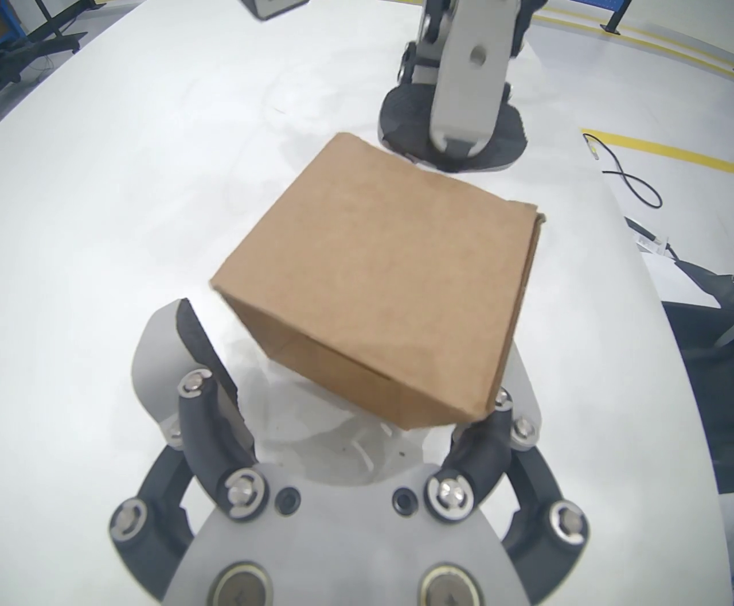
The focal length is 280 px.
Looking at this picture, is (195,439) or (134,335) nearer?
(195,439)

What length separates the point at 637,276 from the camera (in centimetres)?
18.6

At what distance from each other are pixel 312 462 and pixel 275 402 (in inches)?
1.32

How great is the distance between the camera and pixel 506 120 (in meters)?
0.108

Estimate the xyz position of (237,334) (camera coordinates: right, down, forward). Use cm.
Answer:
(-6.3, 1.5, 15.1)

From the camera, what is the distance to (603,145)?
1.209m

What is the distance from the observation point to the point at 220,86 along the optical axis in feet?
0.849

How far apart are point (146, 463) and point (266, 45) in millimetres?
419

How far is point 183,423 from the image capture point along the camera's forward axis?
6.8 centimetres

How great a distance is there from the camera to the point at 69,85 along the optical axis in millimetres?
260

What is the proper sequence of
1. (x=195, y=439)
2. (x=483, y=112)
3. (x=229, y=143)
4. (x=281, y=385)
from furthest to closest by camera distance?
1. (x=229, y=143)
2. (x=281, y=385)
3. (x=483, y=112)
4. (x=195, y=439)

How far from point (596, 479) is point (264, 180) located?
0.272 m

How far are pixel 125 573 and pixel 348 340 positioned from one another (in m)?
0.142

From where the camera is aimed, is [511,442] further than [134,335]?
No

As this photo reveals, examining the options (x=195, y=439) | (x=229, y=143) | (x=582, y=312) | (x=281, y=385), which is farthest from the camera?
(x=229, y=143)

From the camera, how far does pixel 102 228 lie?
178 millimetres

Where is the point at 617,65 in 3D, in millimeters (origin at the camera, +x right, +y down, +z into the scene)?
(1843, -1671, 1645)

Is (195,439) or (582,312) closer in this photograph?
(195,439)

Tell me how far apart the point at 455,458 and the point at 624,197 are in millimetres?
1567

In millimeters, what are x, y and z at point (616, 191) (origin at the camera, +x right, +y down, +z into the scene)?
(1117, -490, 1074)

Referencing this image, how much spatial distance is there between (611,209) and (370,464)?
0.276m

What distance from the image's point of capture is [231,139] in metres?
0.223

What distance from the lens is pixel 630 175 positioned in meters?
1.119
